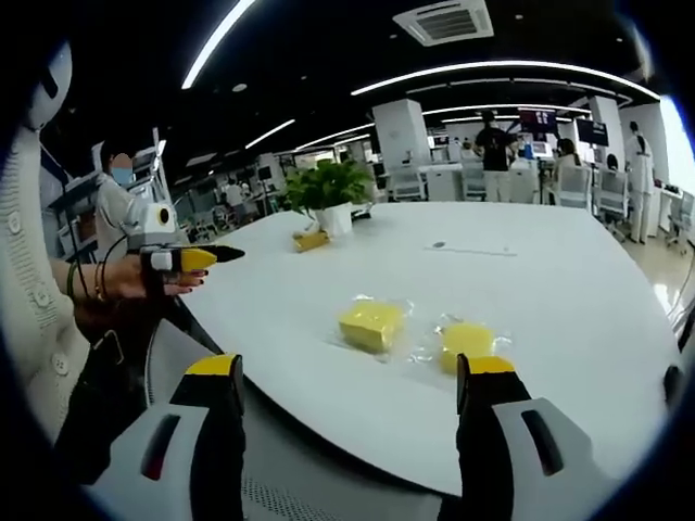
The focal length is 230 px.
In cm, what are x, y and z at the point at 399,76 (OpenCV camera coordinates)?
(91.3, -328.2, 314.6)

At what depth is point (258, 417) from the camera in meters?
0.27

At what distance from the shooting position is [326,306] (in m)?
0.51

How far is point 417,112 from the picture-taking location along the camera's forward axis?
5002mm

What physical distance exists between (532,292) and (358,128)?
5.81 m

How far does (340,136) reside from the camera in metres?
5.25

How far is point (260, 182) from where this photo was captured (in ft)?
18.53

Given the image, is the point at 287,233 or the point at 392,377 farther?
the point at 287,233

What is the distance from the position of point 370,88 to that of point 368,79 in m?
0.19

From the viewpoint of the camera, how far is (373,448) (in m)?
0.20

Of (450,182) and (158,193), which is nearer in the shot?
(158,193)

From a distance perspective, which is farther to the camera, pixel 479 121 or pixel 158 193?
pixel 479 121

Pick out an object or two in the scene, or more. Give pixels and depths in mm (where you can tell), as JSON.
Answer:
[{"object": "rounder block", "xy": [467, 340], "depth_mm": 275}, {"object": "potted plant", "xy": [329, 187], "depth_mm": 826}, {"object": "clear crinkled film", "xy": [418, 345]}, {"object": "white desk", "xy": [565, 282]}, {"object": "square block", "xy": [369, 322], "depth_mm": 362}]

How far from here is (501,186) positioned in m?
2.37

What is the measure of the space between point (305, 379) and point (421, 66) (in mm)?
4597

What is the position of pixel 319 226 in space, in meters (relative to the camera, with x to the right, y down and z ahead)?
(-0.116, -0.121, 0.902)

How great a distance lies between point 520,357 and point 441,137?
21.665 ft

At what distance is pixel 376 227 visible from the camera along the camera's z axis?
0.98 m
